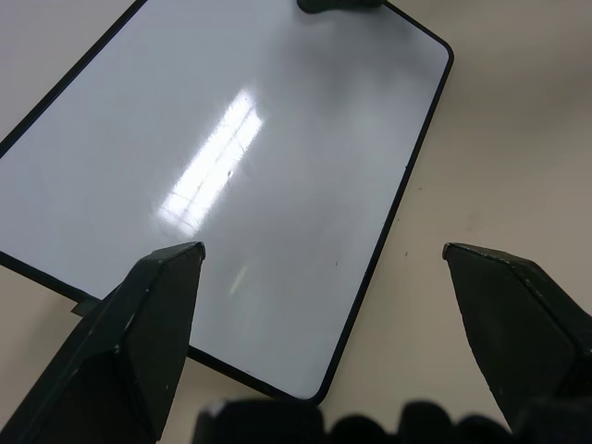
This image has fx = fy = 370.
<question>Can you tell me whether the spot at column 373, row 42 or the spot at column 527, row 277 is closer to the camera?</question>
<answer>The spot at column 527, row 277</answer>
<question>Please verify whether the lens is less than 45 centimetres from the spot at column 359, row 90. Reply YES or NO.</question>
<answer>YES</answer>
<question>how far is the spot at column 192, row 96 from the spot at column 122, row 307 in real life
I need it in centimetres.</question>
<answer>17.4 centimetres</answer>
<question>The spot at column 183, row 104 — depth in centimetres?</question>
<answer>20.8 centimetres</answer>
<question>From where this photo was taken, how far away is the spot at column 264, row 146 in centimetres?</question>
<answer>21.6 centimetres</answer>
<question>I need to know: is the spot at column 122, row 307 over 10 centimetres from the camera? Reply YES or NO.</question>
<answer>NO</answer>
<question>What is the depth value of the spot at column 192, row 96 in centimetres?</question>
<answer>21.1 centimetres</answer>
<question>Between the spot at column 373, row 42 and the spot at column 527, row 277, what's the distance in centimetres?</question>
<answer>23.8 centimetres</answer>
